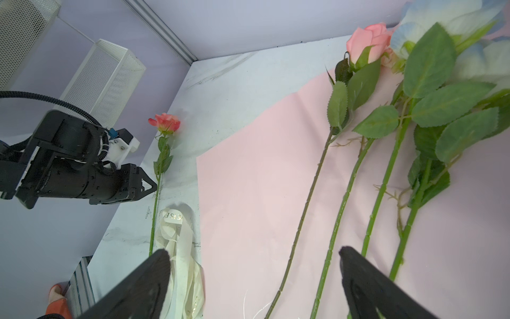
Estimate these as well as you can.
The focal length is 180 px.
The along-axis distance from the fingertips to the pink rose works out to 22.4 cm.
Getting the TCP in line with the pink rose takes 16.5 cm right and 11.0 cm up.
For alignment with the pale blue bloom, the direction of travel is right.
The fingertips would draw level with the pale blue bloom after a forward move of 13.9 cm.
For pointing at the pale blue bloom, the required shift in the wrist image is up.
